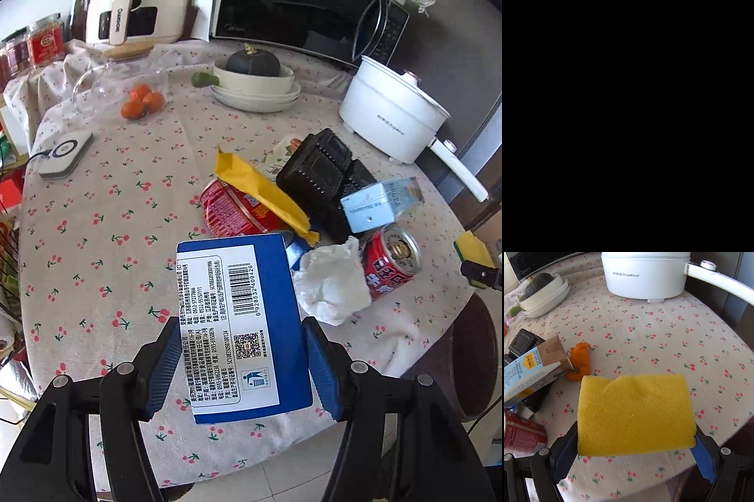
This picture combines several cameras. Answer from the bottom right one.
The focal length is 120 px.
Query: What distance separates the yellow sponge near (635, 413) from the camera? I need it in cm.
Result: The depth is 9.2 centimetres.
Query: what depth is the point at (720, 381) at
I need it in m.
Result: About 0.167 metres from the camera.
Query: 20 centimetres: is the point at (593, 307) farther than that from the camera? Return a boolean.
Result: true
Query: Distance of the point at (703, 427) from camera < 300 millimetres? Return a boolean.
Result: true
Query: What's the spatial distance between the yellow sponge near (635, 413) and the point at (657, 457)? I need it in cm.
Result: approx 8.6 centimetres
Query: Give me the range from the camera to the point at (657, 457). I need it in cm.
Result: I'd say 13.7 centimetres.
